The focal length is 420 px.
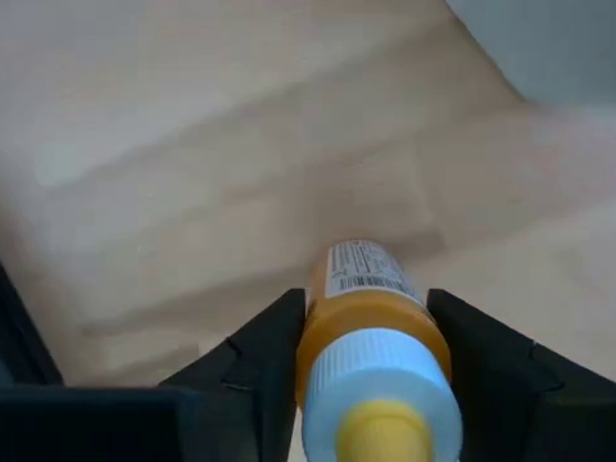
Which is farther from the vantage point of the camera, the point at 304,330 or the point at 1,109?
the point at 1,109

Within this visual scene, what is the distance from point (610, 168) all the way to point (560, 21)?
3.30 inches

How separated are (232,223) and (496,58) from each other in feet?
0.359

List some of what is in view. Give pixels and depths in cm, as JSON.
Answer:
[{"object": "small orange bottle", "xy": [363, 315], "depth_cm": 8.1}]

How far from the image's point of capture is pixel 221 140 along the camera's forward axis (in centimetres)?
15.3

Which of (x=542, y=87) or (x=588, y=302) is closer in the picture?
(x=542, y=87)

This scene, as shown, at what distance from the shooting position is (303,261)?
16.1 centimetres

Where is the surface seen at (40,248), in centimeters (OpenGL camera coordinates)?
(-10.3, -0.7, -16.4)

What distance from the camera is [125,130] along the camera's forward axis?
0.154m

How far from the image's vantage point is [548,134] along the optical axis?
147 millimetres

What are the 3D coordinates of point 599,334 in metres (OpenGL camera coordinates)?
(0.118, -0.042, -0.161)

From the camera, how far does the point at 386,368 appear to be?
0.064 meters

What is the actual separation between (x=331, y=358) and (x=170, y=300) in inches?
4.41

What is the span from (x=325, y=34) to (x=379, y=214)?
0.067 metres

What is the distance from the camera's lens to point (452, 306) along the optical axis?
92 millimetres

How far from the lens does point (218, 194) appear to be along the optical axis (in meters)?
0.157

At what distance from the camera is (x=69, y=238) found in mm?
163

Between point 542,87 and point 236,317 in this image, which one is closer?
point 542,87
